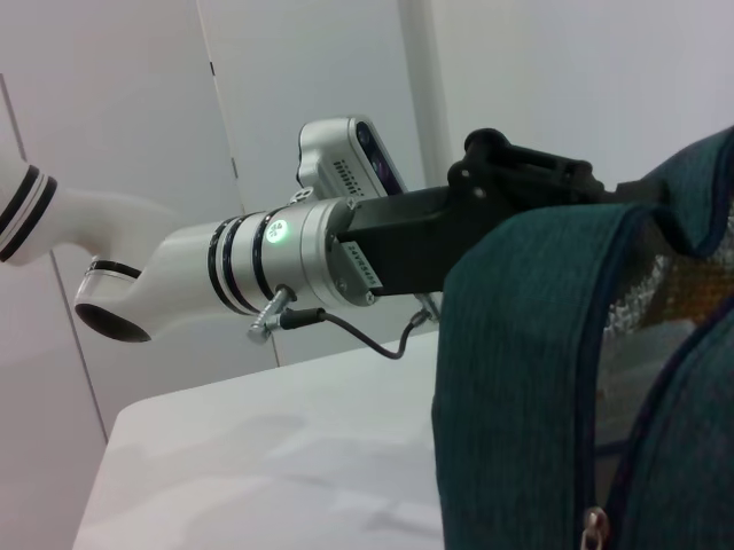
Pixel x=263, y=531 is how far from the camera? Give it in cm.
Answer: 37.6 centimetres
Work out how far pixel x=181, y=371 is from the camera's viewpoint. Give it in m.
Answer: 1.263 metres
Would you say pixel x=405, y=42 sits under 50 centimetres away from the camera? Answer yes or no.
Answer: No
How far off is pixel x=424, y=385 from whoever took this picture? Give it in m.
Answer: 0.536 metres
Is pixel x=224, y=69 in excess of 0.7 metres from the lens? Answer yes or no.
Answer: Yes
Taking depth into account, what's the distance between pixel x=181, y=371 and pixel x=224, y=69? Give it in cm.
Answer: 53.7 centimetres
